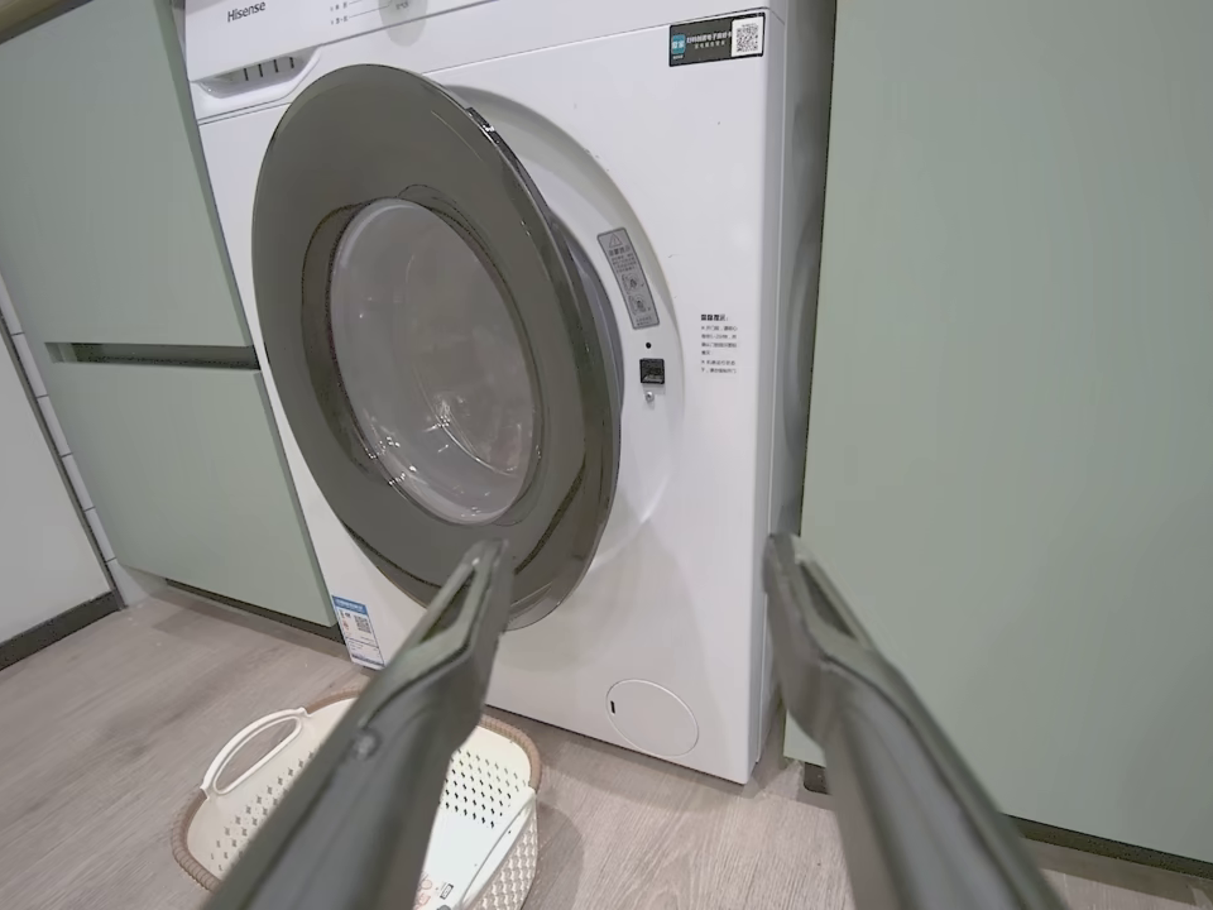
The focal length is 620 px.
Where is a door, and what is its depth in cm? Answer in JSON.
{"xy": [291, 315], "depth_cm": 64.3}
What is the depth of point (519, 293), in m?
0.464
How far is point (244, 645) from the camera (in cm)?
101.8
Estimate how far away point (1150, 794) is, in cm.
50.2
